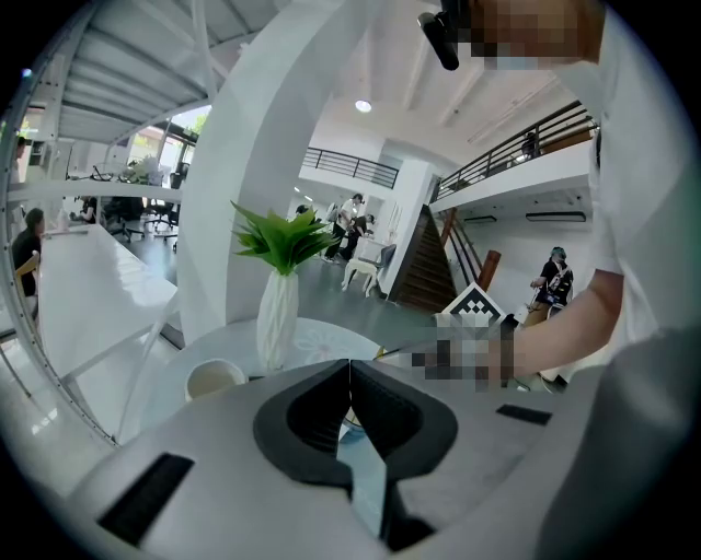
- Is the surface at (463,148) in excess of 8.6 m from the lens? Yes or no?
- No
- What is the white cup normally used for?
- Holding drinks
- Is the camera more than 7.4 m away from the surface at (309,186)? Yes or no?
- No
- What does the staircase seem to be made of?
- The staircase seems to be made of dark brown wood.
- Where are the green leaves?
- The green leaves are in the white vase.
- Depth of the vase @ (277,318) from the viewer?
- About 0.3 m
- How far does the vase @ (277,318) sit from the surface at (469,175)?
- About 4.9 m
